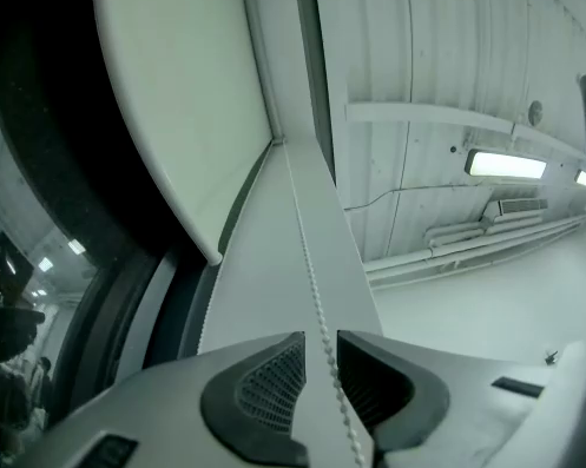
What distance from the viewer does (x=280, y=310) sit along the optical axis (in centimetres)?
22.6

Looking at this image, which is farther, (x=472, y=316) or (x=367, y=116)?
(x=472, y=316)

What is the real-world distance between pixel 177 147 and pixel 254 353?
264mm

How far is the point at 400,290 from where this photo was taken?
1.795 m

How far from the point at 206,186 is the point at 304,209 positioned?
199 mm

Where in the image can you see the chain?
(304, 241)

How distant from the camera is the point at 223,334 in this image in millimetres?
216

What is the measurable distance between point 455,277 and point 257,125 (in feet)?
8.507

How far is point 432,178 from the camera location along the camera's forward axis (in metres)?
1.336

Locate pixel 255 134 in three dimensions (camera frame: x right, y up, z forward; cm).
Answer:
(-13.7, 33.9, 58.1)

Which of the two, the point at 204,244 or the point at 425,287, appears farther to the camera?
the point at 425,287

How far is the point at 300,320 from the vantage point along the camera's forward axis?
0.209m

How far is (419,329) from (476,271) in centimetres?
123.4

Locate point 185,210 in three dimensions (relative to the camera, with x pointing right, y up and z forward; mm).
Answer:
(-144, 32, 229)

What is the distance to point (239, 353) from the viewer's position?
76mm

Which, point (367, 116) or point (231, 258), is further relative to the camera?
point (367, 116)

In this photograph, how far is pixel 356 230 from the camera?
1817 millimetres

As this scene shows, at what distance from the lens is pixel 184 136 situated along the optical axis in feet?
0.765
